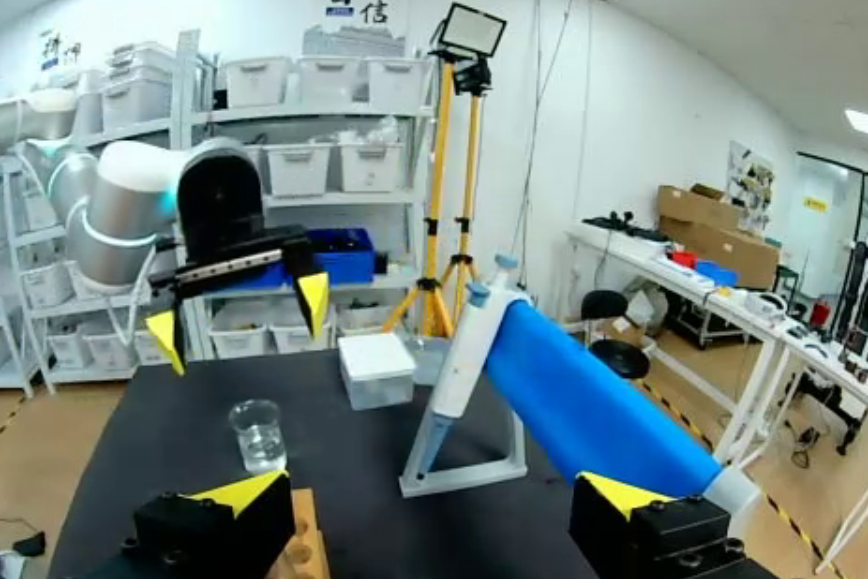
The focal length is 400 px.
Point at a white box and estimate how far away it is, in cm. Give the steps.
Location: (375, 360)
Opposite edges: (344, 375), (414, 364)
Size in pixels = sqrt((414 - 344)**2 + (375 - 364)**2) = 71 px
Real size ~ 11.0 cm
Distance from the camera = focal length * real size / size in pixels = 400 * 11.0 / 71 = 62.0 cm
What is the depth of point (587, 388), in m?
0.222
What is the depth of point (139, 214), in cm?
31.9
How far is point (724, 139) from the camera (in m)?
2.778
